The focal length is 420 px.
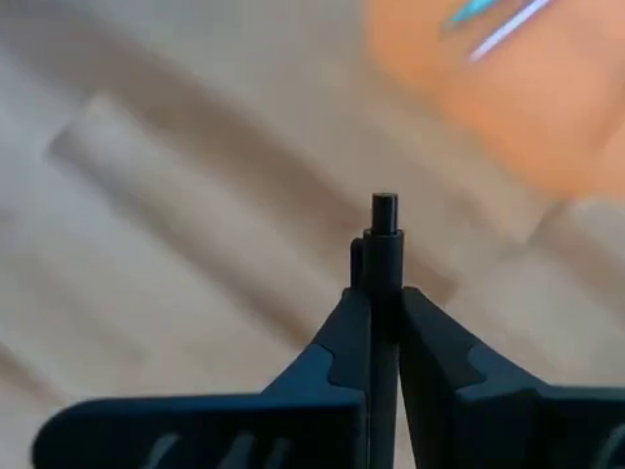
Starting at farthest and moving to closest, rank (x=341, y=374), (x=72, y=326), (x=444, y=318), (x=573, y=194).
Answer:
(x=573, y=194), (x=72, y=326), (x=444, y=318), (x=341, y=374)

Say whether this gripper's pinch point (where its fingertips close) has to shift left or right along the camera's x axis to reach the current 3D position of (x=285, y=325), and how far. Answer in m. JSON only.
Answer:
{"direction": "left", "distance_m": 0.034}

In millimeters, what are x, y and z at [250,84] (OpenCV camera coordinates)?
(-36, -88, 251)

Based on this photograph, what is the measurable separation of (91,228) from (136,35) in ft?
0.372

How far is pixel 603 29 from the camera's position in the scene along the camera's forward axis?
264 mm

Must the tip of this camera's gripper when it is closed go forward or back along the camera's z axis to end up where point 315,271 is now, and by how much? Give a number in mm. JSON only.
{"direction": "forward", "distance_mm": 131}

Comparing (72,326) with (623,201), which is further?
(623,201)

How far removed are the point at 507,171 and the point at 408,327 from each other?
204mm

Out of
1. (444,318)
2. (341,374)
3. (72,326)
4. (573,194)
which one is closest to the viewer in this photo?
(341,374)

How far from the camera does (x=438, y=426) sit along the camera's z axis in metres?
0.064

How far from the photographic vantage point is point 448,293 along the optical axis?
0.790ft

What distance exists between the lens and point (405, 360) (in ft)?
0.273

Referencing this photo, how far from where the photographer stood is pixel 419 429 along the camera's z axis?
7.4 cm

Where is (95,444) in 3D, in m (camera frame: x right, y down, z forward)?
(-0.019, 0.018, 0.038)

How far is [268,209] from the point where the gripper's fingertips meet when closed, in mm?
145

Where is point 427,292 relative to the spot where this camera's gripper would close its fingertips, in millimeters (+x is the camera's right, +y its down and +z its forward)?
(47, 15, 133)

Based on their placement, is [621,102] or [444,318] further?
[621,102]

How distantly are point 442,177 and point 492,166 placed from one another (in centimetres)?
3.4

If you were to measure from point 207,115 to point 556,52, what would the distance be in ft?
0.736

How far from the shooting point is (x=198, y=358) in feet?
0.759

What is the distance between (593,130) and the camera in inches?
10.08

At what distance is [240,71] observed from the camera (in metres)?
0.251

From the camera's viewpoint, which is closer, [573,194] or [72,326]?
[72,326]

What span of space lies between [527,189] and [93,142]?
0.255m

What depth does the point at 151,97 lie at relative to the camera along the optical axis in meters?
0.247

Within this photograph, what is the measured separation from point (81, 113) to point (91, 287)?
0.315 ft

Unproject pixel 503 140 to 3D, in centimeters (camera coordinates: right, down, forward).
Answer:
(11.9, -5.9, 25.3)
